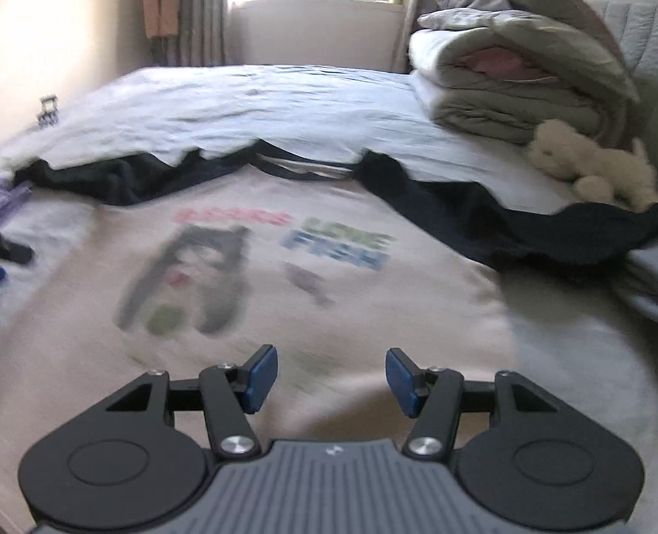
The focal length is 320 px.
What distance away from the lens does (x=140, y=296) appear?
202 millimetres

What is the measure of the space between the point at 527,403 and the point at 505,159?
530 millimetres

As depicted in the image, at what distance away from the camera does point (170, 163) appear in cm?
38.3

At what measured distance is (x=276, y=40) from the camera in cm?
199.5

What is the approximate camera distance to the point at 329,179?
34.7 cm

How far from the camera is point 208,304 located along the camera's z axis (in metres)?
0.201

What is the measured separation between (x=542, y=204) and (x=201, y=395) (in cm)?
45.2

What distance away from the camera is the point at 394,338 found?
0.624 ft

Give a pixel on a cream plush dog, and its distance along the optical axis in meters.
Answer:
[588,166], 0.392 meters

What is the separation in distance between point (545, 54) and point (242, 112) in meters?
0.630

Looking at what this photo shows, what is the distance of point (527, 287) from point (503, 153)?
14.88 inches

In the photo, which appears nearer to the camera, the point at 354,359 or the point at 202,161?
the point at 354,359

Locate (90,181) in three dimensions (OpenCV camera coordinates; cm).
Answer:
(-30.8, -11.4, 31.9)

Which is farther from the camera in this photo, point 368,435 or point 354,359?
point 354,359

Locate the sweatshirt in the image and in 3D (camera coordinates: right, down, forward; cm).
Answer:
[372, 300], at (2.9, 2.2, 21.4)

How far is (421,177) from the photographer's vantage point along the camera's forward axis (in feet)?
1.248

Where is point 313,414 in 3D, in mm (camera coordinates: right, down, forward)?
(-8, 75, 150)

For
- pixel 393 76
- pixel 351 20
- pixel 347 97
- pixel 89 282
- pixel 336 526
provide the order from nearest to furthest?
1. pixel 336 526
2. pixel 89 282
3. pixel 347 97
4. pixel 393 76
5. pixel 351 20

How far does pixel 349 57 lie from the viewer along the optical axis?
2.026 meters
